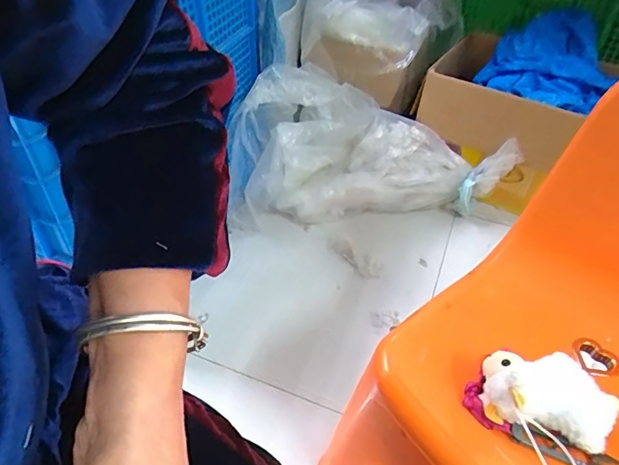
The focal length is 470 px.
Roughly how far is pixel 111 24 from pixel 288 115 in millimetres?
781

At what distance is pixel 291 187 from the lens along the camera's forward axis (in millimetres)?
1026

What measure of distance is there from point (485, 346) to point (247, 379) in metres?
0.455

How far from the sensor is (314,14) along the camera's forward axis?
1043 millimetres

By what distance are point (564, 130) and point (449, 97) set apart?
0.255 meters

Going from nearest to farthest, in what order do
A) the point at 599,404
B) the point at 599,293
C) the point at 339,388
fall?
the point at 599,404 < the point at 599,293 < the point at 339,388

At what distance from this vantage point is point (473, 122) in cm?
112.4

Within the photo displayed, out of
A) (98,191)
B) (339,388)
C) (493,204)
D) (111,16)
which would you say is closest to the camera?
(111,16)

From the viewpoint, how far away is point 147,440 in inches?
8.38

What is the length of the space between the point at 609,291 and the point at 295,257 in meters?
0.626

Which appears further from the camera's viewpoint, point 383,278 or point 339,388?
point 383,278

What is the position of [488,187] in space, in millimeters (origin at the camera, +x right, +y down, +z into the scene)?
(419, -105, 1090)

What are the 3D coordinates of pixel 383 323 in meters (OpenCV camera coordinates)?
(0.144, 0.177, 0.905)

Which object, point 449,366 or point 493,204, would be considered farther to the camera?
point 493,204

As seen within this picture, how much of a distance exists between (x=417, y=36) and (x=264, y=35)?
36.9 cm

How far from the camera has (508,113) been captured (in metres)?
1.047

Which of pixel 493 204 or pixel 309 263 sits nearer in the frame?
pixel 309 263

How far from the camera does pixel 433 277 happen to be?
1018 mm

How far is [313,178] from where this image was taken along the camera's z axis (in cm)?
102.4

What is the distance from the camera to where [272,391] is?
809 mm

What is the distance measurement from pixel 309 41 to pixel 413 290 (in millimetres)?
616

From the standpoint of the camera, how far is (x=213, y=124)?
0.960 ft

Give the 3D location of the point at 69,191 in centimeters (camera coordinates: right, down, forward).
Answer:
(-14.4, -2.4, 28.0)
